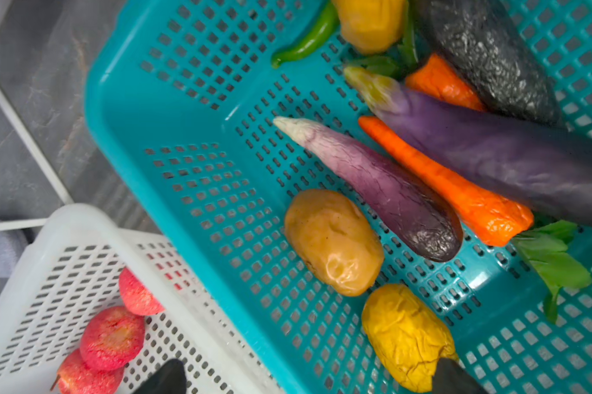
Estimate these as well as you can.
**Scanning sideways across the image, starting from which edge, right or left, would the carrot at pixel (450, 185) turn up later?**
Left

**Which way should the gripper move sideways to bump into the carrot at pixel (450, 185), right or left, from the camera's view?**
Right

